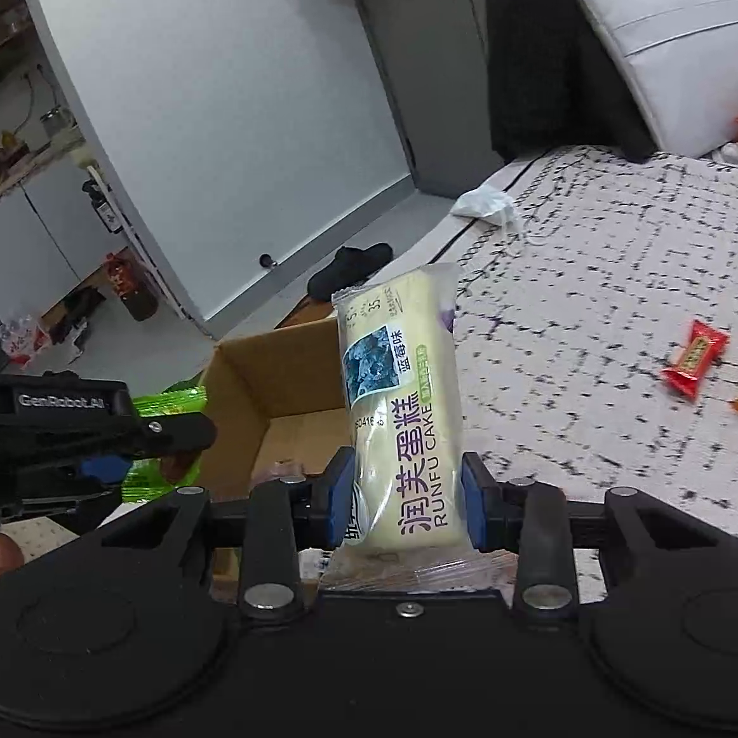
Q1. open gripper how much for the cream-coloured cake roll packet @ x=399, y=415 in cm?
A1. 3.7cm

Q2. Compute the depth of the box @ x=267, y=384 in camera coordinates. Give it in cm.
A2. 40.5cm

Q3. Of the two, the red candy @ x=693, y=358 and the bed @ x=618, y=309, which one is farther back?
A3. the bed

